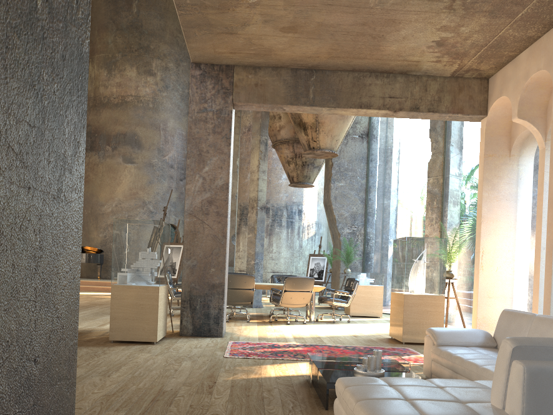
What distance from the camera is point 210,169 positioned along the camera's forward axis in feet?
25.8

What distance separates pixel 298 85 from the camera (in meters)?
8.04

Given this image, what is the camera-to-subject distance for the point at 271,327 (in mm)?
9173

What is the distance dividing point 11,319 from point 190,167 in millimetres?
7091

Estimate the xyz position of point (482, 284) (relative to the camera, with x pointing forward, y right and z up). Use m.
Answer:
(7.90, 2.98, -1.11)

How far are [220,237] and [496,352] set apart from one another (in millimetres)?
4236

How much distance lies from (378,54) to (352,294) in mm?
4863

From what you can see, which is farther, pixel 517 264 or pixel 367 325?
pixel 517 264

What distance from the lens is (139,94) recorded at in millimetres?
21632

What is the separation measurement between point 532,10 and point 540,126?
63.5 inches

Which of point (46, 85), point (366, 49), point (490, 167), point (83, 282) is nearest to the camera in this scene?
point (46, 85)

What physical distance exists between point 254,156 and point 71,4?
13069 mm

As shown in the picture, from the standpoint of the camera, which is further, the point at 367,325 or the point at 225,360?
the point at 367,325

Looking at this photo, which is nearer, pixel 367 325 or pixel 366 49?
pixel 366 49

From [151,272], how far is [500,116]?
2239 centimetres

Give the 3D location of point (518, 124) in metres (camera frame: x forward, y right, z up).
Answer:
(7.94, 3.41, 1.15)

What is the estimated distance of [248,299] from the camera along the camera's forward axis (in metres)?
9.87

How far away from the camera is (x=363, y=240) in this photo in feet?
47.0

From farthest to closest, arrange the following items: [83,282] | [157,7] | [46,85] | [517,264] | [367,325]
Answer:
1. [517,264]
2. [157,7]
3. [83,282]
4. [367,325]
5. [46,85]

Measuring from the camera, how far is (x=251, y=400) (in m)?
3.99

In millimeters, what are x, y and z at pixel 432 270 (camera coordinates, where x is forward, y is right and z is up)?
(60972, 17441, -7081)

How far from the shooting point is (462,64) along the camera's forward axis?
768cm

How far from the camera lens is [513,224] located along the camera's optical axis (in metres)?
8.01
